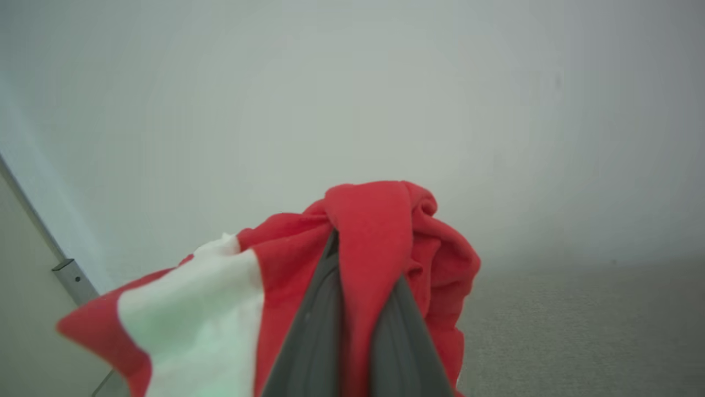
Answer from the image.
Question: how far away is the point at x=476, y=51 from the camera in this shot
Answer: 377 millimeters.

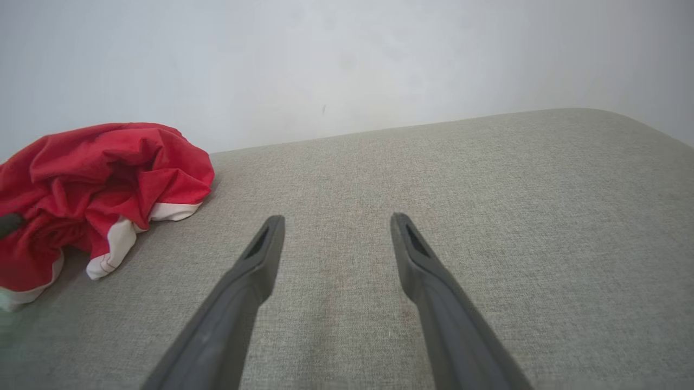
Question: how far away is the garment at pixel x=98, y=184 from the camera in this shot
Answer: 220 millimeters.

